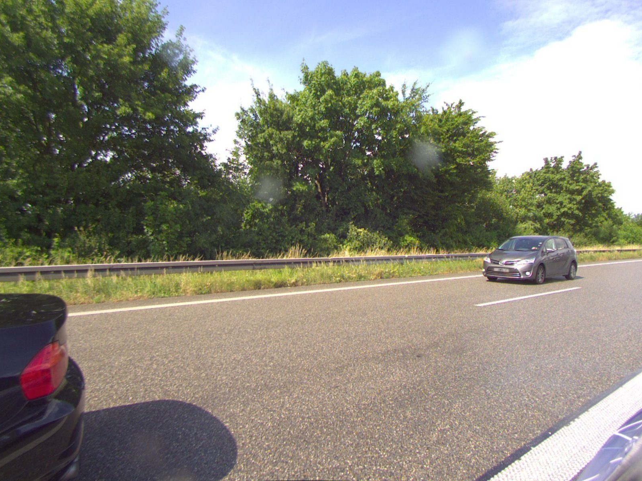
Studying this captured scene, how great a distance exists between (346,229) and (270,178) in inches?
207

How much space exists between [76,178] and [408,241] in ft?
48.6

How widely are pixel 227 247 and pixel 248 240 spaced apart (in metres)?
0.95

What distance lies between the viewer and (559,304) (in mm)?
9081

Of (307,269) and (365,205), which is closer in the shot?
(307,269)

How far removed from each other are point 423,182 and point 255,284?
42.6 feet

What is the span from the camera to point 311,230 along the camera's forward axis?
17.6 meters

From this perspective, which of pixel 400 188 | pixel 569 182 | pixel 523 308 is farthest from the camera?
pixel 569 182

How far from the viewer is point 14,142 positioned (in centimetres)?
1085

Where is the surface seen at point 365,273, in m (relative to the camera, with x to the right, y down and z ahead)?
(1.57, 1.14, 14.19)

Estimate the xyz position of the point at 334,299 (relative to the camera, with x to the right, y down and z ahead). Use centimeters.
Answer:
(32, 130, 917)

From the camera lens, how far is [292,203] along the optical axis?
1750 cm

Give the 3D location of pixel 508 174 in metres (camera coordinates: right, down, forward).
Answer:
(16.33, -5.52, 35.28)

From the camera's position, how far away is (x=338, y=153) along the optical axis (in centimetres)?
1782

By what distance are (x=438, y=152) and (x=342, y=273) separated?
12.7 meters

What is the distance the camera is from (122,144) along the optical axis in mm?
14415

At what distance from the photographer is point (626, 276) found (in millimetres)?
15936

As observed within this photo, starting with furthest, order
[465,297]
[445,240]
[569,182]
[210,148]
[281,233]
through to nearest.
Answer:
[569,182] > [445,240] > [281,233] > [210,148] > [465,297]

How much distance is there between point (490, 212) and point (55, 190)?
1005 inches

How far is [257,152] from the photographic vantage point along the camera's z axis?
17.4m

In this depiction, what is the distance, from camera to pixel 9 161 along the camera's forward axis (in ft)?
36.5

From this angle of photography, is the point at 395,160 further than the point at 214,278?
Yes

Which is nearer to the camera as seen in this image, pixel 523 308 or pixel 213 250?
pixel 523 308
